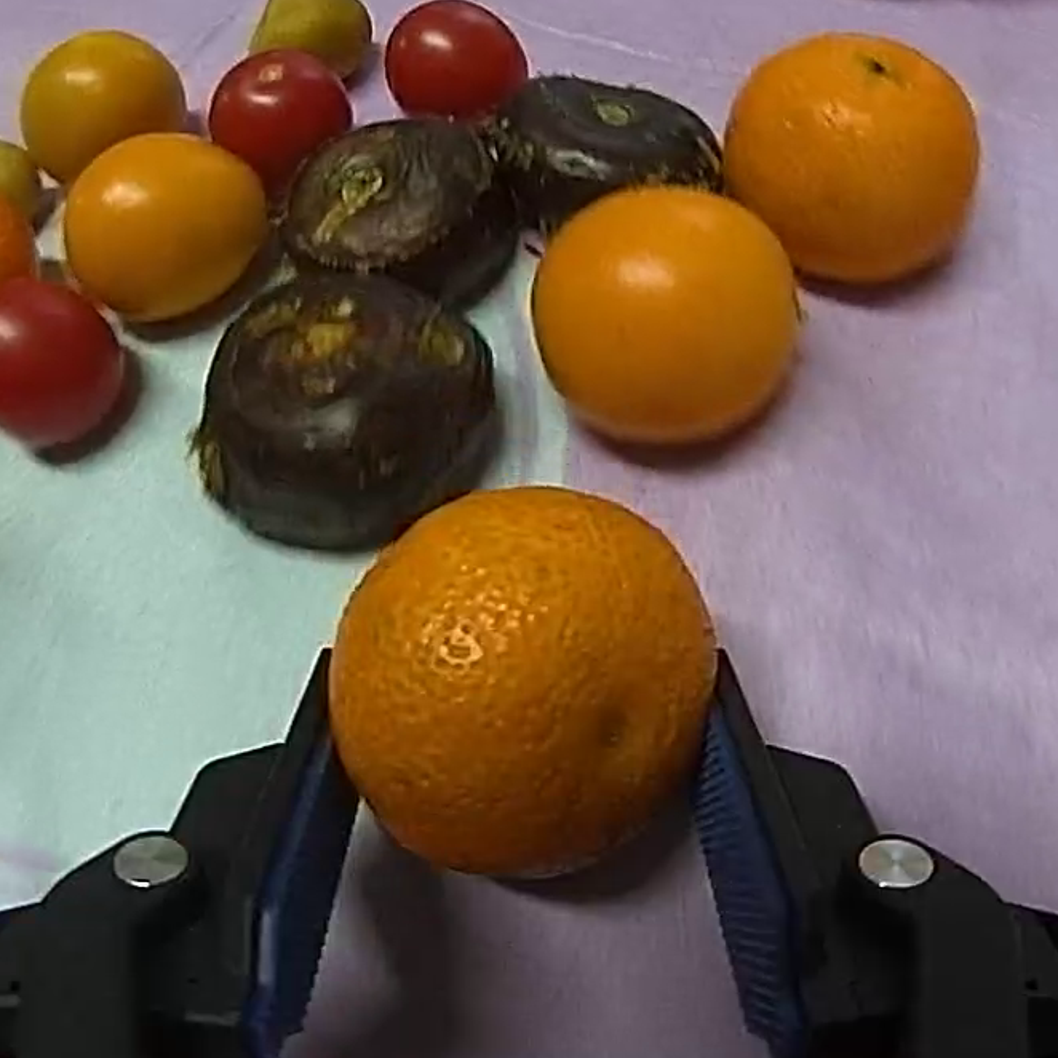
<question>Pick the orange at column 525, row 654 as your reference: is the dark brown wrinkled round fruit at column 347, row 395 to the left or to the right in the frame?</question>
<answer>left</answer>
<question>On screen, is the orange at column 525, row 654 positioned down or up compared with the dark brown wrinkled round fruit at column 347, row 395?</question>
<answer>down</answer>
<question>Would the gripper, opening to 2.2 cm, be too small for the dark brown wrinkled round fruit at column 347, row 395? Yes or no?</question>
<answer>yes</answer>
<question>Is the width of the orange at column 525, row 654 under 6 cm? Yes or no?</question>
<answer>yes</answer>
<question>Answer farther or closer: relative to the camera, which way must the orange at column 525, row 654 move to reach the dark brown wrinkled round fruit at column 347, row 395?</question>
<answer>farther</answer>
